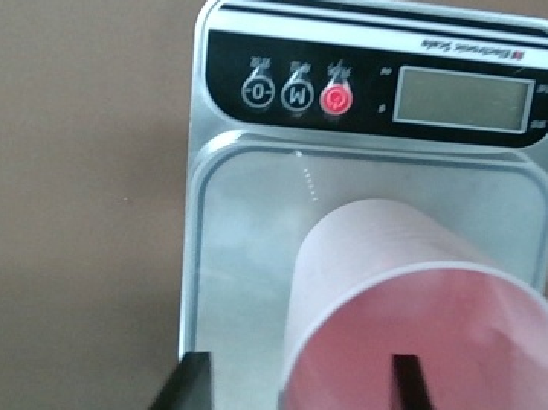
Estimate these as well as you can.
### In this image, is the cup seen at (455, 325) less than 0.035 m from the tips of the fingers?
no

